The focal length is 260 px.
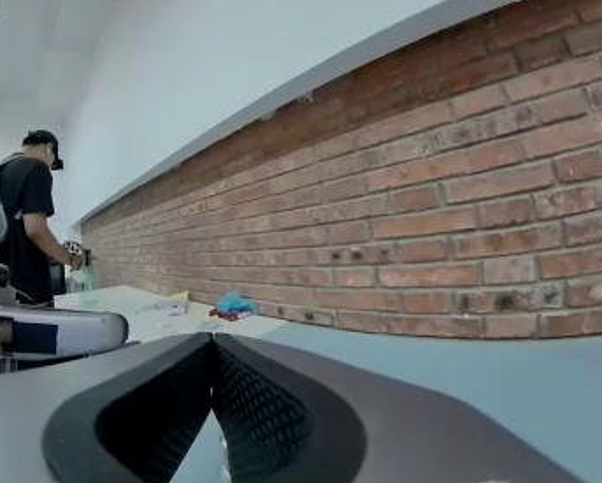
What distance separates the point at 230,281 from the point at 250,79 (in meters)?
0.72

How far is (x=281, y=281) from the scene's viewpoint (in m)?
0.85

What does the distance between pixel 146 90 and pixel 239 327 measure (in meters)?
1.19

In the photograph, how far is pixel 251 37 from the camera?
25.04 inches

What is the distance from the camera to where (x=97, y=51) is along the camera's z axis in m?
1.60

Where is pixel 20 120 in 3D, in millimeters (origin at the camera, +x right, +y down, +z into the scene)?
(-3804, -1683, 2090)

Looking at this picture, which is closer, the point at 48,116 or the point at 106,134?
the point at 106,134

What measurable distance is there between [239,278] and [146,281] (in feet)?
2.98

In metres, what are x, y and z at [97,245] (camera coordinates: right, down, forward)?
(-2.074, 0.080, 2.204)

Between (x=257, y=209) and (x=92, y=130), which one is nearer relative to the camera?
(x=257, y=209)

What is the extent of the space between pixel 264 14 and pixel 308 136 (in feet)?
1.24

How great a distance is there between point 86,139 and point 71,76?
1058 mm

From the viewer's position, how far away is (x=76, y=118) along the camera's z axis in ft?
7.17

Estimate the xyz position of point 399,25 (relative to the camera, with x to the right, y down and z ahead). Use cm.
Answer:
(22.6, -41.8, 44.7)

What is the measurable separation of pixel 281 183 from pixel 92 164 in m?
1.98

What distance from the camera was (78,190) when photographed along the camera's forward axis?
2.13 m

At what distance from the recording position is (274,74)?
616 mm

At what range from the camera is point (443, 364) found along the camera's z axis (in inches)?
20.08

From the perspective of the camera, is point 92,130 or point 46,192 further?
point 92,130

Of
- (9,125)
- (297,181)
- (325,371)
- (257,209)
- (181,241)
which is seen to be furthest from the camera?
(9,125)

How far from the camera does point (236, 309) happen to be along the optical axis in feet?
2.97

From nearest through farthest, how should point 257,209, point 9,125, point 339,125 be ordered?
point 339,125, point 257,209, point 9,125

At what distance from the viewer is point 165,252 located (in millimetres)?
1296
